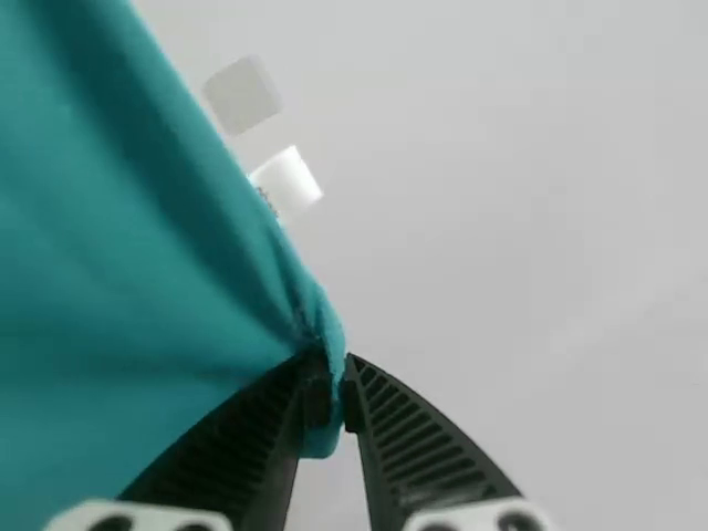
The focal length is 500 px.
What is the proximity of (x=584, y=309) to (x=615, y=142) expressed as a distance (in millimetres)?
119

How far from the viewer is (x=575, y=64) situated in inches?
13.40

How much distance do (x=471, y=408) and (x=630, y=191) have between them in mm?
189

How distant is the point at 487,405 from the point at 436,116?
0.674ft

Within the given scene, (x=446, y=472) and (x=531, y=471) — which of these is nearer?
(x=446, y=472)

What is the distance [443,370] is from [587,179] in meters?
0.167

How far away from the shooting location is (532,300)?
1.160 ft

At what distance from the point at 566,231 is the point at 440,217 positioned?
0.298 feet

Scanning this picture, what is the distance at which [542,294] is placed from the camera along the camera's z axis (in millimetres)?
354

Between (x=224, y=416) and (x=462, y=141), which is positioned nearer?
(x=224, y=416)

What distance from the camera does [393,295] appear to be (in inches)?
13.49

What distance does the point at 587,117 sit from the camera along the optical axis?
0.344 meters

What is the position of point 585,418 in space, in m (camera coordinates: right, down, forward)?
(0.163, 0.112, 0.368)

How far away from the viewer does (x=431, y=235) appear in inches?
13.42

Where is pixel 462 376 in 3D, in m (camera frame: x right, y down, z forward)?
(0.070, 0.079, 0.354)

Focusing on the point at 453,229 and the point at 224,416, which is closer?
the point at 224,416

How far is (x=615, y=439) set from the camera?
373 millimetres

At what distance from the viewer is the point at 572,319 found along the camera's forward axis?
14.11 inches

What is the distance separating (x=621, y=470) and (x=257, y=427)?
14.62 inches

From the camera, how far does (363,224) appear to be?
1.100 feet

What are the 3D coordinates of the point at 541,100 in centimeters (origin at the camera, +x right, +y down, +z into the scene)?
(12.0, -11.3, 34.0)
